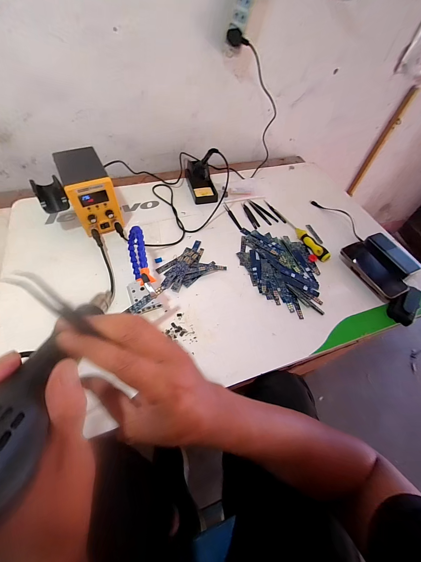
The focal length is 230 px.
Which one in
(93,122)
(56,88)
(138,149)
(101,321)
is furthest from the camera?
(138,149)

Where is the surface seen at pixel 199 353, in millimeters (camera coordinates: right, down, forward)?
(-20, 138, 445)

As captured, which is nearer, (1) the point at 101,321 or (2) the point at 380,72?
(1) the point at 101,321

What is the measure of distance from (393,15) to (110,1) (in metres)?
0.758

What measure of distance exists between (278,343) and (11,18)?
0.834 metres

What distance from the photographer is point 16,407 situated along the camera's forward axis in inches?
4.93

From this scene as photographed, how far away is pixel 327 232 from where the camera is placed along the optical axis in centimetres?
69.4

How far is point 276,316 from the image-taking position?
0.500m

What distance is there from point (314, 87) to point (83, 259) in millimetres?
878

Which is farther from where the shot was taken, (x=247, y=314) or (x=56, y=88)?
(x=56, y=88)

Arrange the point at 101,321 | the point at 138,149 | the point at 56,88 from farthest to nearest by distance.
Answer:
the point at 138,149 > the point at 56,88 > the point at 101,321

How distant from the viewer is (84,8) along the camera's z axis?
478mm

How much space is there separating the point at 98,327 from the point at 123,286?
357mm

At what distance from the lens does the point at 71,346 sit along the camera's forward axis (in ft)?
0.538

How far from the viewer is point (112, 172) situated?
0.753 meters

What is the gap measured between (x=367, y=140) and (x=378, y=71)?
243 mm

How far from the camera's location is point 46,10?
1.534 ft

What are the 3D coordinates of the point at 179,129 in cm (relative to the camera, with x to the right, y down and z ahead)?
(-9.4, -46.2, 71.5)

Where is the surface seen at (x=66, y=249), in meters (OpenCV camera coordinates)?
(-0.341, -0.076, 0.555)

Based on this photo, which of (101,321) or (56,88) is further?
(56,88)

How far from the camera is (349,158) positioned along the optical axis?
102.5 centimetres

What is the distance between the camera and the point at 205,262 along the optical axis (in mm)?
564

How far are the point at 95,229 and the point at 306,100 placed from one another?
799 mm
